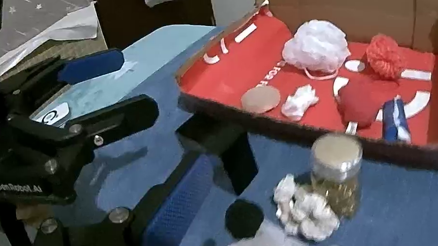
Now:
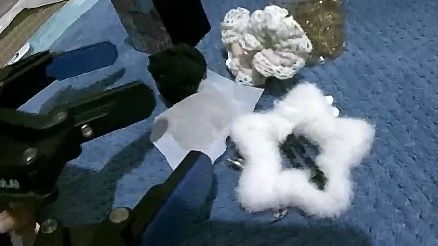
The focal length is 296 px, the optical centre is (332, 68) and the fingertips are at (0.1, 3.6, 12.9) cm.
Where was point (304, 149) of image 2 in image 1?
out of view
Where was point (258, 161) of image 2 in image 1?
out of view
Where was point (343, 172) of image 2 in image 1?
out of view
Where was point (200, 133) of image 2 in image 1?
out of view
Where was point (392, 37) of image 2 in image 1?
[389, 208]
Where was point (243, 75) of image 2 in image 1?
[290, 227]
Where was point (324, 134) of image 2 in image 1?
out of view
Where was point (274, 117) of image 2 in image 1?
out of view
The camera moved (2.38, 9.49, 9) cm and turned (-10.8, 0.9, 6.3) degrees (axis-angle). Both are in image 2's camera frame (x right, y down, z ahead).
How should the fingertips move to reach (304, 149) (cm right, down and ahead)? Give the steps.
In image 1: out of view, so can't triangulate
Estimated depth ≈ 12.4 cm
Right of the camera = (x - centre x) × depth / focal length = (304 - 332) × 12.4 / 296 = -1.2 cm
Down from the camera = (y - centre y) × depth / focal length = (149 - 68) × 12.4 / 296 = 3.4 cm
From the fingertips = (right, down, depth) - fingertips = (-1.2, 3.4, 12.4) - (0.1, 3.6, 12.9) = (-1.3, -0.2, -0.5) cm
Would closing now pinch that exact spot? yes
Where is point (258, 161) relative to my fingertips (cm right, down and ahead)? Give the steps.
In image 1: out of view, so can't triangulate
Estimated depth ≈ 11.3 cm
Right of the camera ≈ -3.0 cm
Down from the camera ≈ 3.8 cm
From the fingertips = (right, down, depth) - fingertips = (-3.0, 3.8, 11.3) - (0.1, 3.6, 12.9) = (-3.1, 0.2, -1.6) cm
Would closing now pinch that exact spot? maybe
